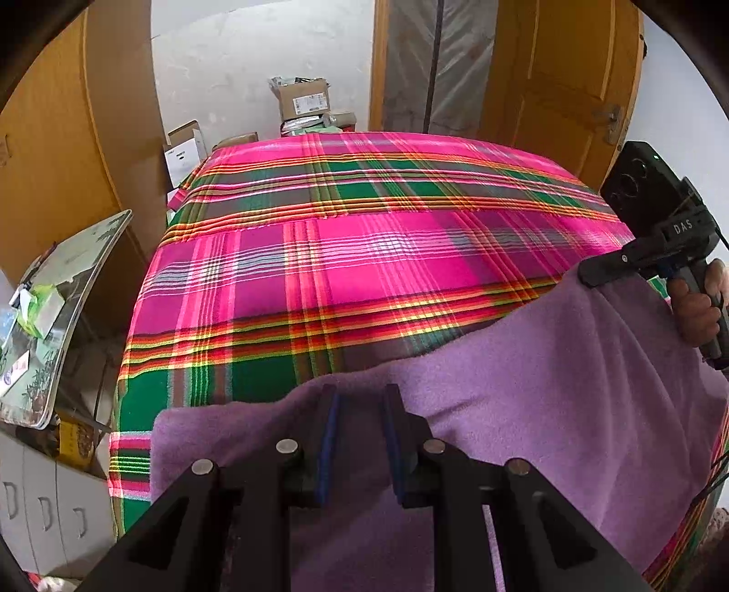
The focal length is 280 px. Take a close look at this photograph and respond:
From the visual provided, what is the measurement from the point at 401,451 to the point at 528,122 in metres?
1.642

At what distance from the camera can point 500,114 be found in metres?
1.174

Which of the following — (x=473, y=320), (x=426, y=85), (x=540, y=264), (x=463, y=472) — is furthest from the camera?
(x=426, y=85)

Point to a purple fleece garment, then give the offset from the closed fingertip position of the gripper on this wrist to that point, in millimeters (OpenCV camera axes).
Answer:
(538, 392), offset (90, 2, -14)

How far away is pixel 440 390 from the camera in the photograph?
0.121 m

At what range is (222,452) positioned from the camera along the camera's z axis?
0.306ft

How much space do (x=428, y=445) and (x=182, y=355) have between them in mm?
144

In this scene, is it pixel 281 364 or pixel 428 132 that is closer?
pixel 281 364

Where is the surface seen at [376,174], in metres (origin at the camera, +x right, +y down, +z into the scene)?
(0.018, -0.170, 0.295)

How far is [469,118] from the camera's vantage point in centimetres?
138.1

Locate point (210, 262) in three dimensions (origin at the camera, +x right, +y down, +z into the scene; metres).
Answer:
(-0.116, -0.044, 0.191)

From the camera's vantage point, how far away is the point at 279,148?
35.1 centimetres

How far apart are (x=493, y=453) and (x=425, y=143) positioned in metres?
0.463

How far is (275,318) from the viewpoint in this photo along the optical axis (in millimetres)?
162

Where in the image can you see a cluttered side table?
(54, 300)

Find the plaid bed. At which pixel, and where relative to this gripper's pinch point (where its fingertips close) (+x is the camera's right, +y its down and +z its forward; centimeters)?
(364, 236), offset (0.3, -10.1, 8.4)

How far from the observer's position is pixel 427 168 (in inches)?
12.68

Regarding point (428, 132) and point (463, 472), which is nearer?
point (463, 472)

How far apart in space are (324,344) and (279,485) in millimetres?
97

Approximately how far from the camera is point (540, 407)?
11.3 centimetres
